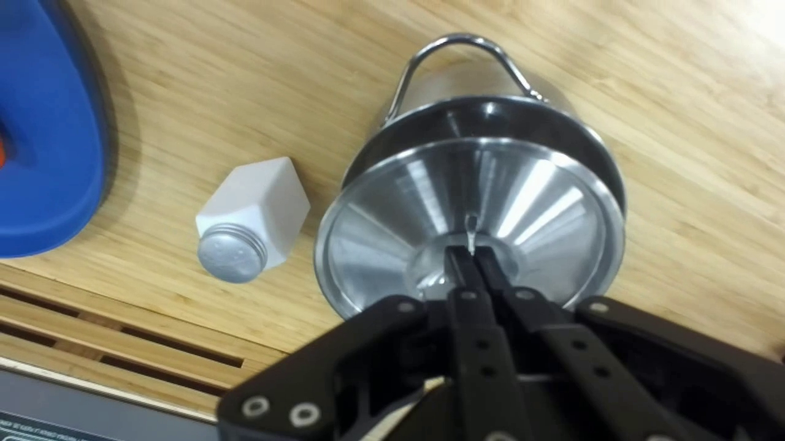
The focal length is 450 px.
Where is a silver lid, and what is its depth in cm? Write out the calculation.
Location: (233, 255)
Edge pixels: (205, 232), (257, 274)
Apparent span = √((257 - 205)² + (274 - 232)²) = 67 px
Actual span ≈ 3.0 cm
Depth = focal length × actual span / apparent span = 450 × 3.0 / 67 = 20.1 cm
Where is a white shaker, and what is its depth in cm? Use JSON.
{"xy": [252, 215], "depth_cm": 20.6}
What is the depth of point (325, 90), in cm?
22.4
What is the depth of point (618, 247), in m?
0.170
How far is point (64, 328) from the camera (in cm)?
32.0
